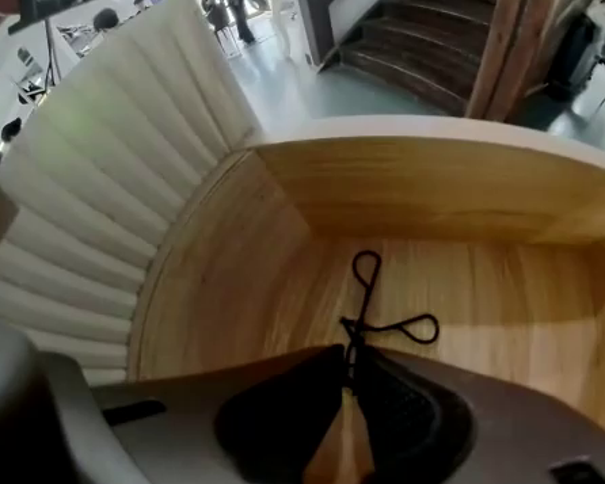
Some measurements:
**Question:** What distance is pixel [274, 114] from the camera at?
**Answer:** It's 116.7 cm away.

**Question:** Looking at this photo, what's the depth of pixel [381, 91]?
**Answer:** 94.5 cm or so.

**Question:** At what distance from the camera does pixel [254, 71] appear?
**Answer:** Roughly 146.4 cm.

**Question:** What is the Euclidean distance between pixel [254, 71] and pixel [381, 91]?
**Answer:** 116.0 cm or so.

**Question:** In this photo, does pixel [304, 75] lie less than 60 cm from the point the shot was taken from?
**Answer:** No.

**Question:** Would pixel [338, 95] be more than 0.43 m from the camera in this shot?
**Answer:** Yes.

